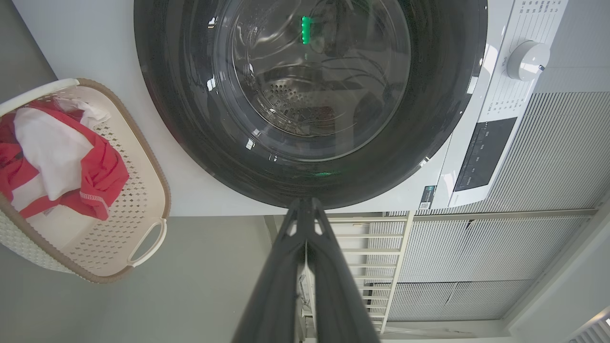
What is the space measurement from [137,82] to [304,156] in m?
0.347

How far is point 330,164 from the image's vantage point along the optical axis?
48.5 centimetres

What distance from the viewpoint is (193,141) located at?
42.4 cm

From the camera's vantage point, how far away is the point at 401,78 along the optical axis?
1.266ft

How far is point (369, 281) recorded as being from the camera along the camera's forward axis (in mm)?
2026

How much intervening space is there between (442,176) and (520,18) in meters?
0.280

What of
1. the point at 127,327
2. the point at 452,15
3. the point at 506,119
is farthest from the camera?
the point at 127,327

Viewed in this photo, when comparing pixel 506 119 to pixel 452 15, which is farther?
pixel 506 119

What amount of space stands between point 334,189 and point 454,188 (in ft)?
0.848

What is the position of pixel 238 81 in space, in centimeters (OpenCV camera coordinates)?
(-11.9, -17.9, 41.3)

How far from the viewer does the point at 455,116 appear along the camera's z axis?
36.0 cm

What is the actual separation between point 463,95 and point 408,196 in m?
0.217

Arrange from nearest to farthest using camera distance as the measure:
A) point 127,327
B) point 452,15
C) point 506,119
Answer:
point 452,15 → point 506,119 → point 127,327

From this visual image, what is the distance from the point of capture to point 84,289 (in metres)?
0.467

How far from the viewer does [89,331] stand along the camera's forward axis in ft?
1.567

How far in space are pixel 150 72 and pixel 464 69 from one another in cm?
46.6

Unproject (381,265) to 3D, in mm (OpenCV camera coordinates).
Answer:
(601, 669, 1840)

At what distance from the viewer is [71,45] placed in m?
0.400

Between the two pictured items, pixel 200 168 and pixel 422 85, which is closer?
pixel 422 85

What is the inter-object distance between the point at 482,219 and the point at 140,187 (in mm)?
2068

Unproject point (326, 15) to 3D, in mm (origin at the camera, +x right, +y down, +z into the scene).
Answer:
(32, -257, 354)

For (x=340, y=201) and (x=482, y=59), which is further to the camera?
(x=340, y=201)

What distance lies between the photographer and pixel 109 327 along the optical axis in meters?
0.528
